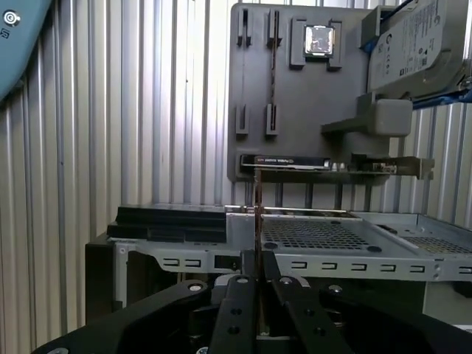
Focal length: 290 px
Prompt: What distance is the fixture at (295,96) from the camera at?
Response: 35.8 centimeters

Prompt: What distance is the small square chip at (318,38) from the camera at?
Response: 34.0 centimeters

Prompt: Edge to edge, how wide is the small square chip at (318,38)?
Response: 3.4 centimeters

